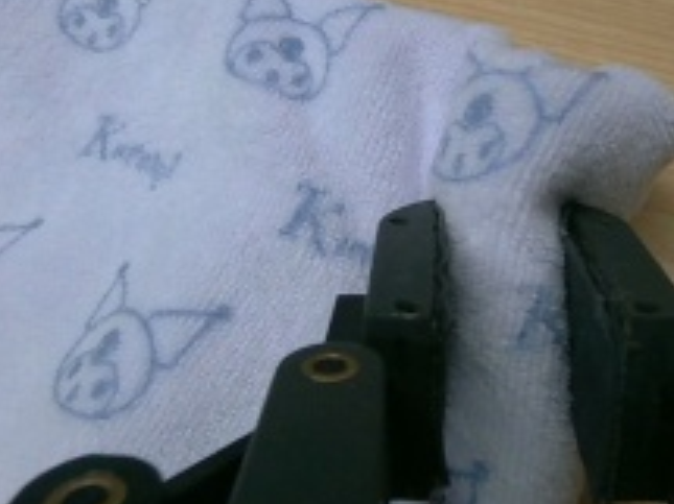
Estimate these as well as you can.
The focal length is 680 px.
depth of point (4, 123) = 150 mm.
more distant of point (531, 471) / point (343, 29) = Point (343, 29).
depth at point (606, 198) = 88 mm.
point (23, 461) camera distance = 96 mm.
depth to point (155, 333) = 97 mm.
